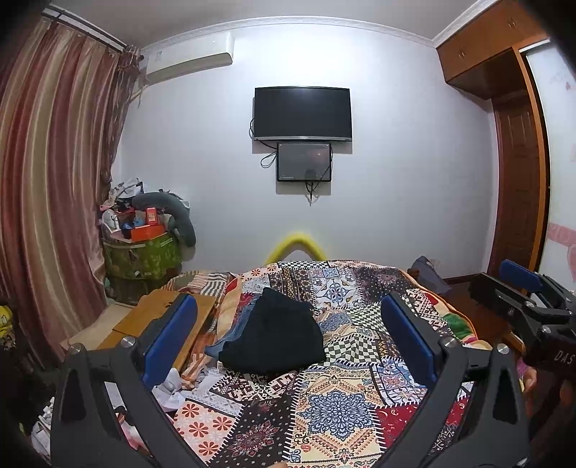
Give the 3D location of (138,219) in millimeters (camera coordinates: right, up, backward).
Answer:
(-1154, 96, -1406)

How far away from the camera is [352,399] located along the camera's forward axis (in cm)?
31.6

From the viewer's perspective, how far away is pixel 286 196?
5.515 feet

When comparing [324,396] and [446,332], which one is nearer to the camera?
[324,396]

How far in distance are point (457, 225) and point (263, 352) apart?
2.103m

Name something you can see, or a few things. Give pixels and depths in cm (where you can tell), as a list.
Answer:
- TV [302, 113]: 147.0 cm
- green bin [142, 256]: 131.7 cm
- wooden wardrobe [518, 173]
- striped curtain [50, 202]

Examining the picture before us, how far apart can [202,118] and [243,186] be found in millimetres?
691

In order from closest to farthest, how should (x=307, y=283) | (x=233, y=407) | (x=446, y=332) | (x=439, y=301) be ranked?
1. (x=233, y=407)
2. (x=446, y=332)
3. (x=439, y=301)
4. (x=307, y=283)

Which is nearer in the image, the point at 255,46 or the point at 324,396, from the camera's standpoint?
the point at 324,396

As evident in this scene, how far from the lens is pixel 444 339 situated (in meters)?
0.067

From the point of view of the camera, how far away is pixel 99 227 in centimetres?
129.9

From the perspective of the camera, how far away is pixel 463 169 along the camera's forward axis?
5.155 ft

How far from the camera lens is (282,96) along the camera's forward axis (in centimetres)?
144.2

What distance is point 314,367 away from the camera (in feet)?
1.466

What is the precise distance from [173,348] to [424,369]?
0.111 metres

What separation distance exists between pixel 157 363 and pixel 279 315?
0.654 metres

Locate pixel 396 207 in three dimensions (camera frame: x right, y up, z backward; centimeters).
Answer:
(89.4, 20.3, -167.9)

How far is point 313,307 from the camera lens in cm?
82.4
